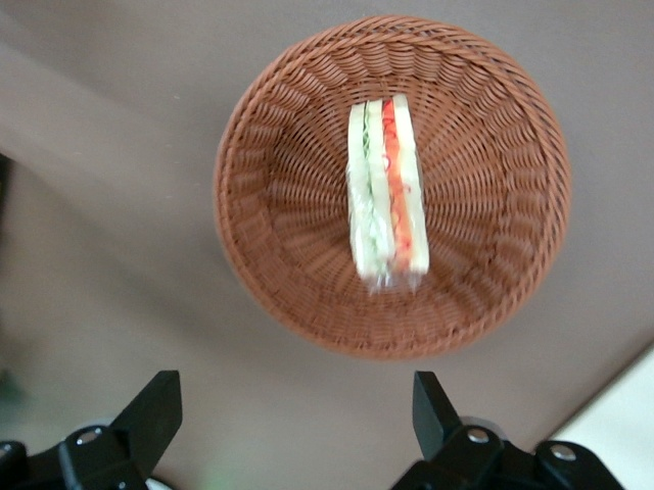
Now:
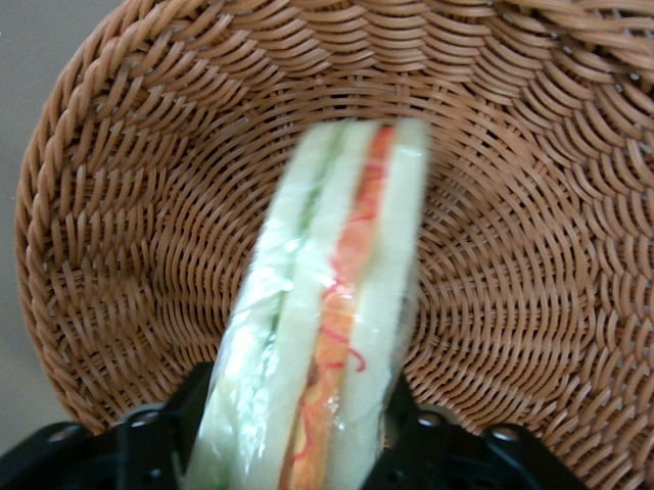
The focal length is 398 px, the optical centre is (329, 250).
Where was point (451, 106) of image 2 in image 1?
[408, 87]
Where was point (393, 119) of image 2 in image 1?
[382, 99]
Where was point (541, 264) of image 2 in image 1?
[469, 156]
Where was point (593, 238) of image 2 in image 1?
[492, 137]
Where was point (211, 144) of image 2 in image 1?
[294, 129]
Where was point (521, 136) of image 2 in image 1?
[445, 94]
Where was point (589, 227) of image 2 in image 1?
[488, 131]
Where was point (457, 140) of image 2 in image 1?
[414, 102]
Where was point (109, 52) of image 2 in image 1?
[258, 95]
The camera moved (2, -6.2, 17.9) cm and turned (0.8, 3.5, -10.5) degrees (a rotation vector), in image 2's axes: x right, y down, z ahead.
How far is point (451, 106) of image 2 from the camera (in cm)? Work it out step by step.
Match in image 1: (408, 87)
Lens distortion: small
With the camera's turn undone = (408, 87) rotated by (-0.8, -3.5, 10.5) degrees = (410, 110)
Shift in x = 410 - 451 = -41 px
Pixels from centre = 410 - 329 = 81 px
Depth = (focal length * move right - pixels from centre * move ahead) / shift = (398 * 2 - 81 * 17.9) / (-41) = (796 - 1449.9) / (-41) = -653.9 / (-41) = 15.9 cm
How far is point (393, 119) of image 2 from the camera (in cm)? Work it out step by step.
Match in image 1: (382, 99)
Lens distortion: small
With the camera's turn undone = (382, 99) rotated by (-0.8, -3.5, 10.5) degrees = (383, 116)
Shift in x = 383 - 393 = -10 px
Pixels from centre = 383 - 329 = 54 px
Depth = (focal length * move right - pixels from centre * move ahead) / shift = (398 * 2 - 54 * 17.9) / (-10) = (796 - 966.6) / (-10) = -170.6 / (-10) = 17.1 cm
